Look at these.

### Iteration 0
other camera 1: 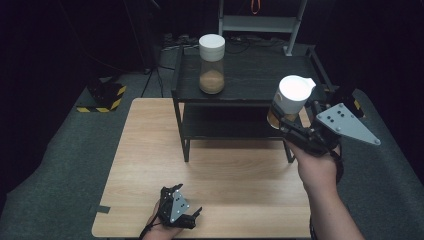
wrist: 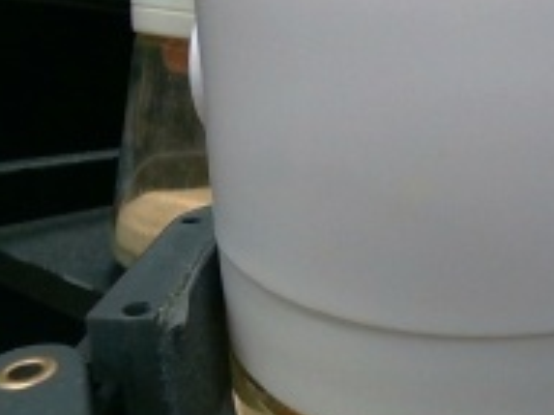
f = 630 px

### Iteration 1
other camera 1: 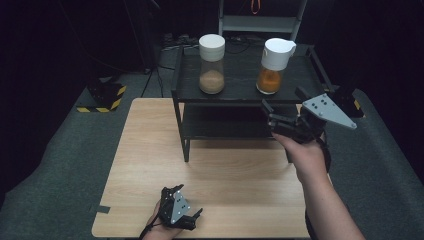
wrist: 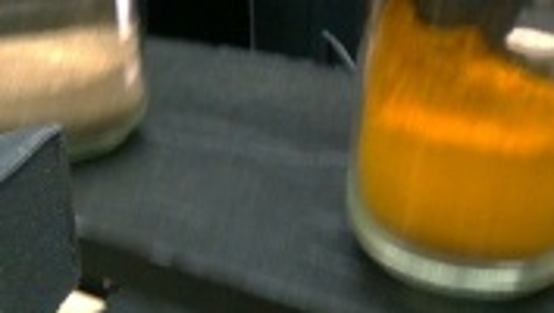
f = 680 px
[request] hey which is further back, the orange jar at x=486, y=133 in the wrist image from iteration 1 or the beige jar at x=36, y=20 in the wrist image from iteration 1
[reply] the beige jar
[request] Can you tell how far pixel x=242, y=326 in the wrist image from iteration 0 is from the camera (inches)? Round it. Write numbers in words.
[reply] three inches
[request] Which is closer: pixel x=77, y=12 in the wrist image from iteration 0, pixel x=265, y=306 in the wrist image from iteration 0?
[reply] pixel x=265, y=306 in the wrist image from iteration 0
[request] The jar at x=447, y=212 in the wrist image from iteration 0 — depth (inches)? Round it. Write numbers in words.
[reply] two inches
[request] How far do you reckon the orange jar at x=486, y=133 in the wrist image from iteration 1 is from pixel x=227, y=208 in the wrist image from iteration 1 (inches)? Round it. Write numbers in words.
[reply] three inches
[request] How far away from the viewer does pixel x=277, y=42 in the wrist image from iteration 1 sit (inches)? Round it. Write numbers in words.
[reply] sixty-nine inches
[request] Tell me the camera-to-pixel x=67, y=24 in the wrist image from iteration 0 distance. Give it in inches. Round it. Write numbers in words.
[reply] forty-eight inches
